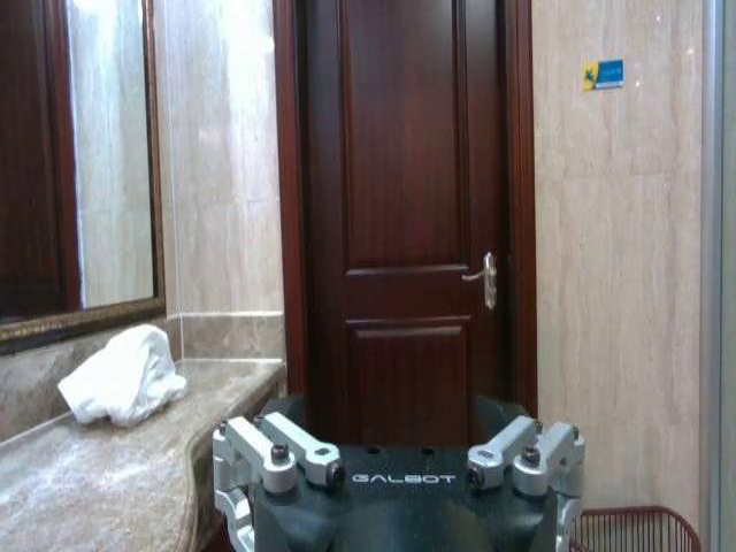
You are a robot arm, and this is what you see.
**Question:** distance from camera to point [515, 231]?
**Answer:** Point [515, 231] sits about 121 cm away.

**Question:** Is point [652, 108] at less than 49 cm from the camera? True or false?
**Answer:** False.

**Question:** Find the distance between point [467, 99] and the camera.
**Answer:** Roughly 131 cm from the viewpoint.

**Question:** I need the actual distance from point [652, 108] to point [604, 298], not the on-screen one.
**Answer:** Straight line: 47 cm.

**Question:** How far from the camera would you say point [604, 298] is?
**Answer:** The depth is 120 cm.

